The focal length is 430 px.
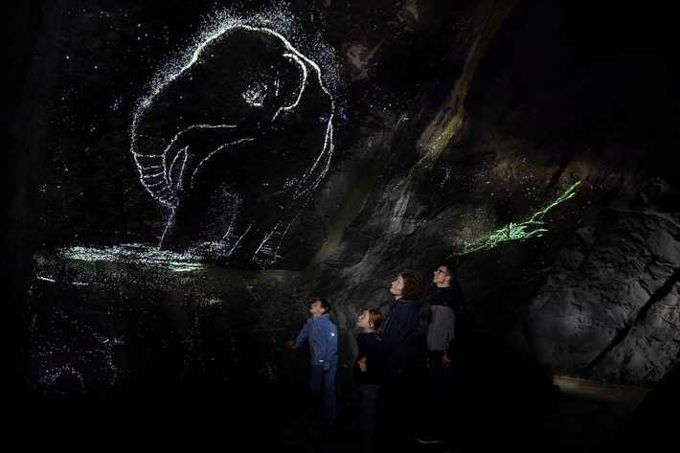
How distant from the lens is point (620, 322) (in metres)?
8.60

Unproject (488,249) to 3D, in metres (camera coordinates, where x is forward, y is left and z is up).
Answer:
(6.86, -2.38, -0.37)

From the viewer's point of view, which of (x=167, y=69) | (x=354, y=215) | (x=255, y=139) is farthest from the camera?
(x=354, y=215)

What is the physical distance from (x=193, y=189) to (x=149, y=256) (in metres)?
0.99

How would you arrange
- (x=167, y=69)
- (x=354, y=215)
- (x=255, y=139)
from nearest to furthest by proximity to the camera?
1. (x=167, y=69)
2. (x=255, y=139)
3. (x=354, y=215)

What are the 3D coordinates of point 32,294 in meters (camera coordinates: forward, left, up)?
(4.03, 2.89, -0.64)

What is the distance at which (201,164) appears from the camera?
4066 mm

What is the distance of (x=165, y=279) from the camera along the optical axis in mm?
4754

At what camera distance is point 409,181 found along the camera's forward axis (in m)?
5.31

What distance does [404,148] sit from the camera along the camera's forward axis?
4898 millimetres

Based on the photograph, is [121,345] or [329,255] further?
[329,255]

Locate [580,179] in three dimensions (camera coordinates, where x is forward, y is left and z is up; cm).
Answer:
(638, -357, 70)

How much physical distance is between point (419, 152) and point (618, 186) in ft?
12.6

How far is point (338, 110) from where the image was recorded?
13.9 feet

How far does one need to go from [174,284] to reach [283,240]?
132 cm

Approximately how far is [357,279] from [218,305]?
198 cm

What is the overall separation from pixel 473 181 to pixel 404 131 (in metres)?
1.43

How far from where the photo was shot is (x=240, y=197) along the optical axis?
4.54 meters

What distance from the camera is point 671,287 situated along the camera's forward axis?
8.11 metres

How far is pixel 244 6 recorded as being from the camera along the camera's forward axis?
134 inches

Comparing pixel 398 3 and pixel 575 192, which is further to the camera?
pixel 575 192

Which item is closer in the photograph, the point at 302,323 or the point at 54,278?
the point at 54,278

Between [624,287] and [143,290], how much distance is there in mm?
8616
